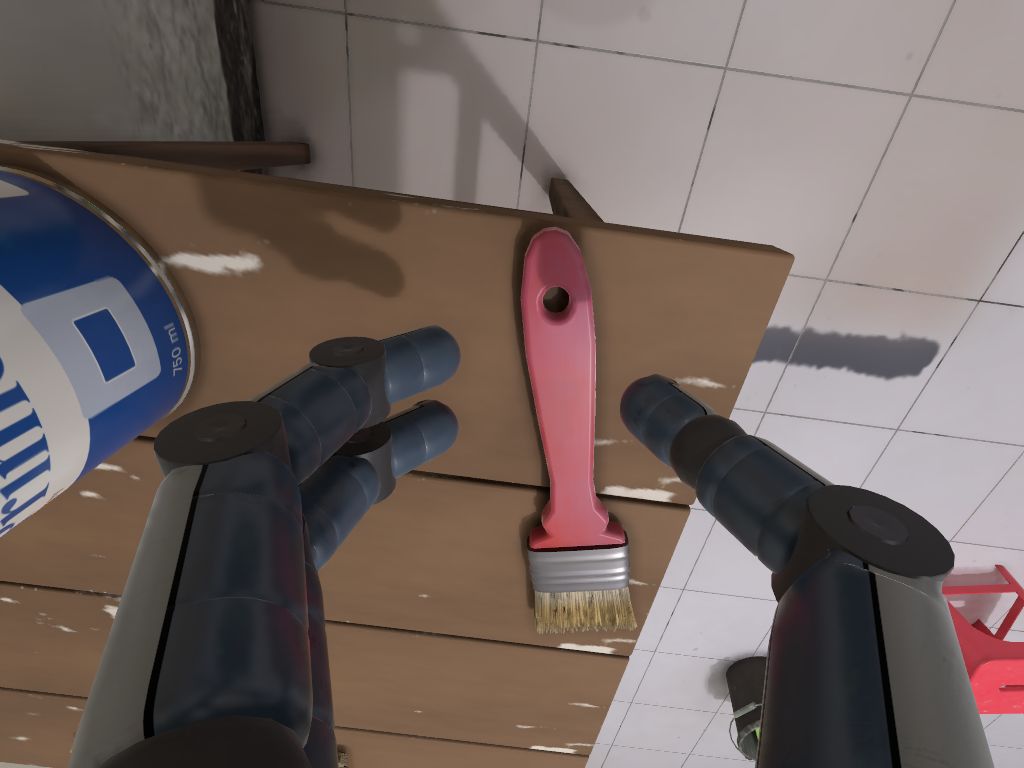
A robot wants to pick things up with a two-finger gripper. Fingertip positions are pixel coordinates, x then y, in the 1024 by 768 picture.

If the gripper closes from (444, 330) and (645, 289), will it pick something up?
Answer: No

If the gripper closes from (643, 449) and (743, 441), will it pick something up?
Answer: No

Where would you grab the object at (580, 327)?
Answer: [[523, 472], [616, 465]]

